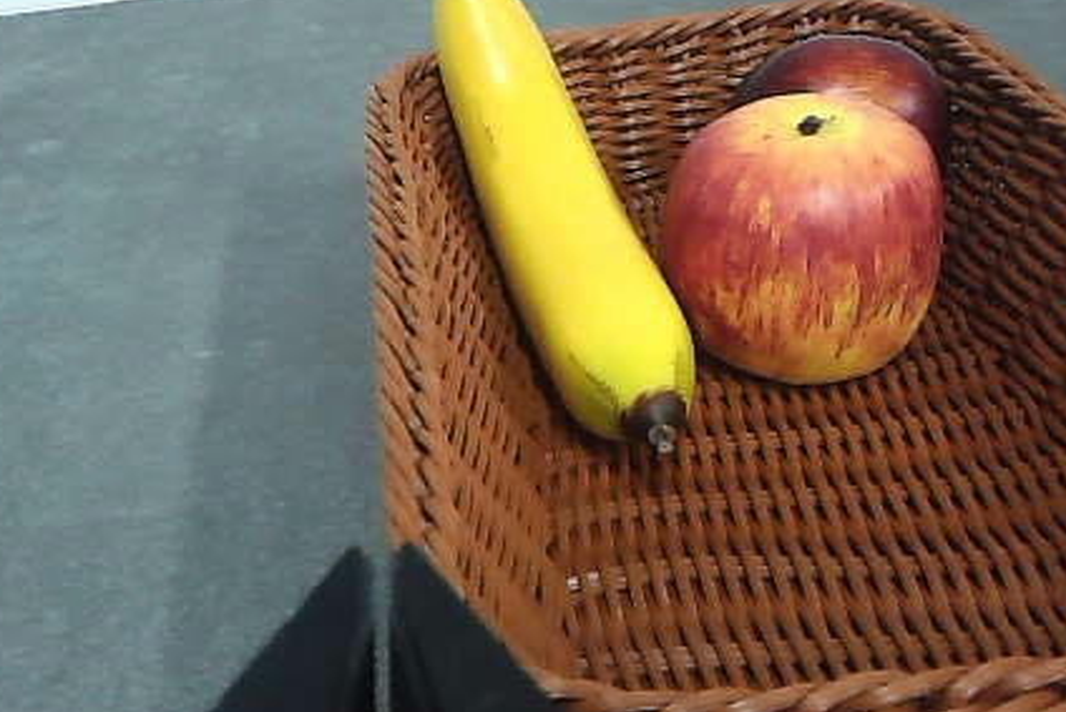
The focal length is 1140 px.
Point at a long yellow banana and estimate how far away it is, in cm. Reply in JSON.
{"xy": [602, 315], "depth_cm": 27.6}
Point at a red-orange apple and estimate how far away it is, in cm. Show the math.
Location: (803, 222)
Opposite edges: (800, 94), (800, 383)
Apparent size = 383 - 94 = 289 px
Actual size ≈ 7.6 cm
Distance from the camera = focal length × actual size / apparent size = 1140 × 7.6 / 289 = 30.0 cm
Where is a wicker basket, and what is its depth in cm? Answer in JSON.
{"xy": [886, 587], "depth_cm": 25.2}
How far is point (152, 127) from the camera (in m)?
0.539
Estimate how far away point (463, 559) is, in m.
0.207
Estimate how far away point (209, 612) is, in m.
0.279
